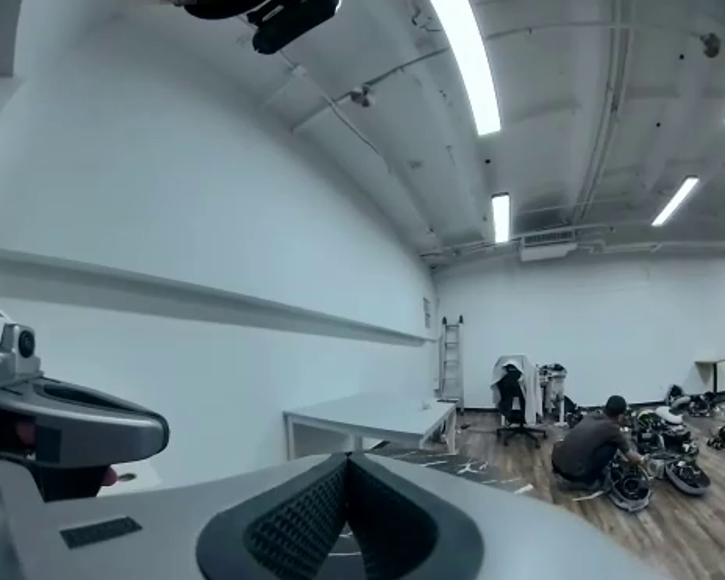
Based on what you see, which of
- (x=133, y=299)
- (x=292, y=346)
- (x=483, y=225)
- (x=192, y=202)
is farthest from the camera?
(x=483, y=225)

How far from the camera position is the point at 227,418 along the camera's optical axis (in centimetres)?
110.2

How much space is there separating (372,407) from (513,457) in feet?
5.96

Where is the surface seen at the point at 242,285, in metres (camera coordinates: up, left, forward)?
(0.041, 0.666, 1.242)

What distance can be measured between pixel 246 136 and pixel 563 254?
5125mm

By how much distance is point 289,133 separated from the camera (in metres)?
1.85

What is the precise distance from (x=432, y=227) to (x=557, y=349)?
3.21 meters

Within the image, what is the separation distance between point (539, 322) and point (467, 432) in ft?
8.42

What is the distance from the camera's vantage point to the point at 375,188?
284.6 cm

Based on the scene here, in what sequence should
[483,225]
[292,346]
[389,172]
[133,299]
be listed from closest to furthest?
[133,299] < [292,346] < [389,172] < [483,225]

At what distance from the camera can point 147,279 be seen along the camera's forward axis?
0.87 m

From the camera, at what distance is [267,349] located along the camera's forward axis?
147.5cm

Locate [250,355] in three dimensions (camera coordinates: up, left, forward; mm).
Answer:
(-396, 703, 1348)

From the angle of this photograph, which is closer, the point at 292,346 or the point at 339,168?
the point at 292,346

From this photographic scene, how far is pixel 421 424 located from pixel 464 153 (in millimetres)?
2876

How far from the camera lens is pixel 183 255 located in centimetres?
98.1

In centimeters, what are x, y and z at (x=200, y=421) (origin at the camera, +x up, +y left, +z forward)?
(-66.7, 86.5, 97.0)

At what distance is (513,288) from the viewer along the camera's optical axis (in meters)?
4.34

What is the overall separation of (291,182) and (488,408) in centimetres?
482.7

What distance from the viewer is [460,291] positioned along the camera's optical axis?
489.1 centimetres

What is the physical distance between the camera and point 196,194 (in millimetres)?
1088

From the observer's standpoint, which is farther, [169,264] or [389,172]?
[389,172]

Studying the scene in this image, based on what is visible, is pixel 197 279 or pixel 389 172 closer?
pixel 197 279
